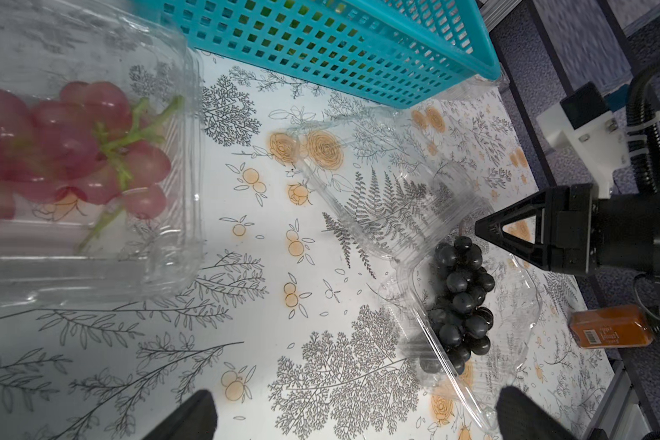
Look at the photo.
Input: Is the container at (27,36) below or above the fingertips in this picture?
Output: Above.
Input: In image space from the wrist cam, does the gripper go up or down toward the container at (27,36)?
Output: Up.
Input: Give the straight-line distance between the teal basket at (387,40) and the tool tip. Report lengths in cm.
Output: Around 24.6 cm.
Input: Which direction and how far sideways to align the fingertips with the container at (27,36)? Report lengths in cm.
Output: 18.5 cm left.
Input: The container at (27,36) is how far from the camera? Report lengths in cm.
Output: Around 16.5 cm.
